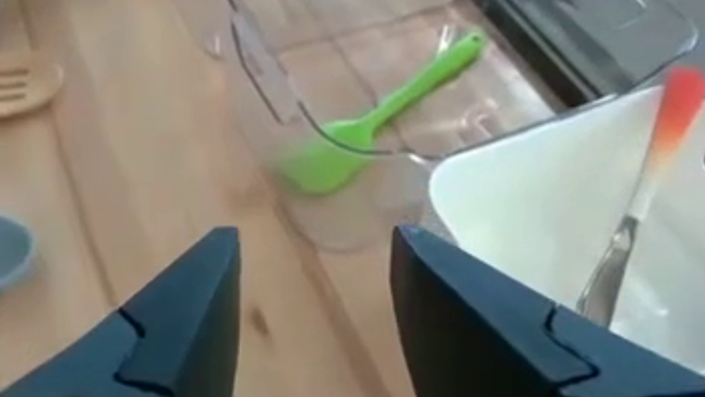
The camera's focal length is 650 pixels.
How far does the point at (673, 220) lie from the point of view of this shot (millimeters)? Roughly is fine. Digits only. 430
Which of the point at (146, 125) and the point at (37, 228) is at the greater distance from the camera? point at (146, 125)
Taking depth into account, what's the distance between the point at (37, 228) and the point at (679, 349) (millimeters)? Roughly is fine. Digits only. 366
Tell me how far it is between the point at (657, 226) and the point at (653, 289). I need it in millimeters. Roughly is fine. Digits only. 41
Please tell me the depth of the point at (679, 349) as seen from the camera. I need it in millimeters. Roughly is fine. Digits only. 395
How far away does the point at (653, 289) sit from the point where this was shot (millimeters)? Roughly is fine. Digits only. 419
Next, the distance between the point at (146, 125) and the point at (214, 65). I need it in millimeters. Roughly is fine. Digits only. 75
What is the depth value of the point at (657, 226) (millimeters)? Roughly is fine. Digits only. 435
